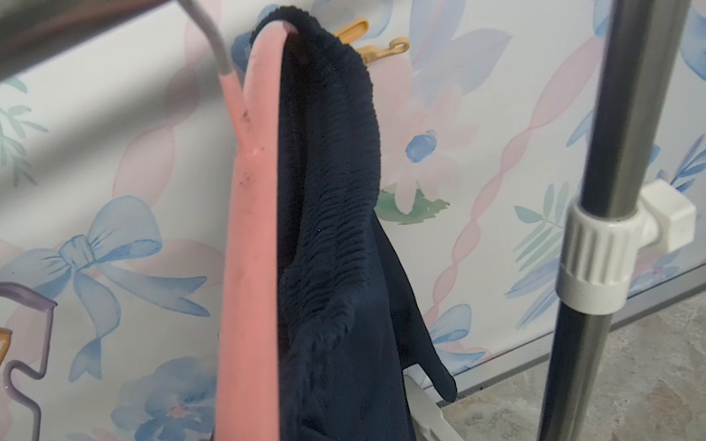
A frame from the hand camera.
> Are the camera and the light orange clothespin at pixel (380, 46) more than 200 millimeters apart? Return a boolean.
true
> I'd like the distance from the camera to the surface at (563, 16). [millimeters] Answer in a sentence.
It's roughly 414 millimeters from the lens.
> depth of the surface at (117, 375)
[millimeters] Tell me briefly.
Around 406 millimeters.
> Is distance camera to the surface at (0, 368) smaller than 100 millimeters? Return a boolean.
false
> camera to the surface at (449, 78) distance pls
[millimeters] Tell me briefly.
About 400 millimeters from the camera.
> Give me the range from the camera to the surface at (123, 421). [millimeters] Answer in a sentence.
It's 441 millimeters away.
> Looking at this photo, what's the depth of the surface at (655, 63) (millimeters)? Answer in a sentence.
It's about 165 millimeters away.
